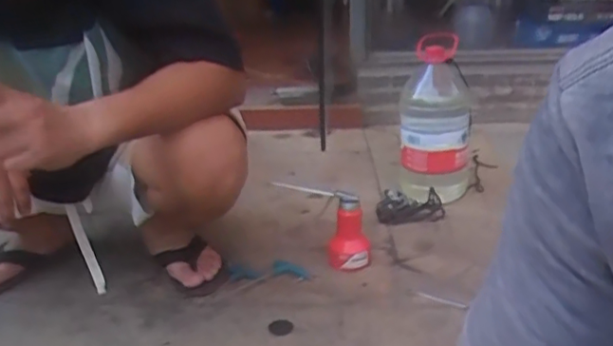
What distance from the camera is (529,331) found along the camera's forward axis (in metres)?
0.290

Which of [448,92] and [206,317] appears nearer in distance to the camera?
[206,317]

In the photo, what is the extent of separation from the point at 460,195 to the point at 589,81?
110.1 centimetres

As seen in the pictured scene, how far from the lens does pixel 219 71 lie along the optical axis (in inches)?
34.08

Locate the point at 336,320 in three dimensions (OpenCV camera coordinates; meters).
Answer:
(0.048, 0.234, 0.960)

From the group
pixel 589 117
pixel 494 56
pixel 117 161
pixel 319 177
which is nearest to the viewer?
pixel 589 117

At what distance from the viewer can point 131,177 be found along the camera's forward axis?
0.858 meters

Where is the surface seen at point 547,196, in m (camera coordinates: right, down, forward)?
(0.109, 0.011, 0.274)

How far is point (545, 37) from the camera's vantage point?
193.9 cm

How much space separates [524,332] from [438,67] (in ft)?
3.573

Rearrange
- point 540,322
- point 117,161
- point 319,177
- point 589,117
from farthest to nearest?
point 319,177, point 117,161, point 540,322, point 589,117

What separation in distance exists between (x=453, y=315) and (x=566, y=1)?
1353 millimetres

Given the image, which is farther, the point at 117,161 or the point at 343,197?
the point at 343,197

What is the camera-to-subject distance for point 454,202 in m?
1.306

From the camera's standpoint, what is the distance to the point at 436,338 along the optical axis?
904mm

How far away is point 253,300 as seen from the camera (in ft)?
3.270

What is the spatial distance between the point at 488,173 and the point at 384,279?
0.570m

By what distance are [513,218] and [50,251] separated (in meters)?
0.947

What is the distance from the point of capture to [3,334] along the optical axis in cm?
91.1

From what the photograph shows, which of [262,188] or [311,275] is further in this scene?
[262,188]

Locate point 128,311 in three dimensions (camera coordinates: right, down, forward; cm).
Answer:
(-28.8, 22.4, 98.0)

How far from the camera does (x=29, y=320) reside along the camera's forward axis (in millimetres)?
953

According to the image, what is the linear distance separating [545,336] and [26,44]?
28.87 inches
